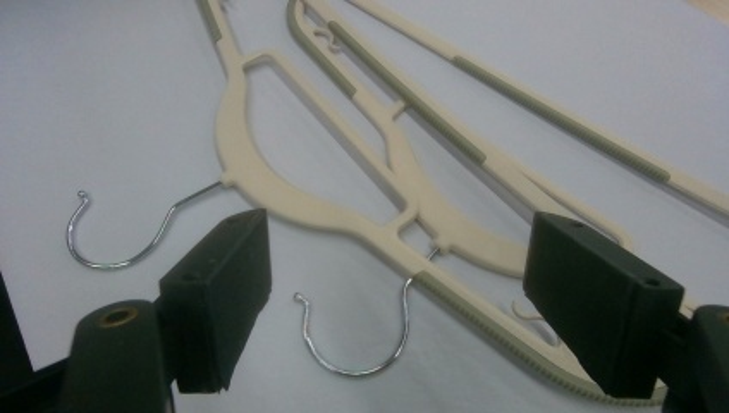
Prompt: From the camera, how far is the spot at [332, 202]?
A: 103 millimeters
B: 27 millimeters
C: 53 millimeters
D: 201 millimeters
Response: D: 201 millimeters

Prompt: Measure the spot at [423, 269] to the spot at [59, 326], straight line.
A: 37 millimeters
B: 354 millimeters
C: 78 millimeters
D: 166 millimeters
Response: D: 166 millimeters

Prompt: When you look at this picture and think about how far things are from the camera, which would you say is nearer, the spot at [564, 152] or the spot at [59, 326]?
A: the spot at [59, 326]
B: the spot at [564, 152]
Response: A: the spot at [59, 326]

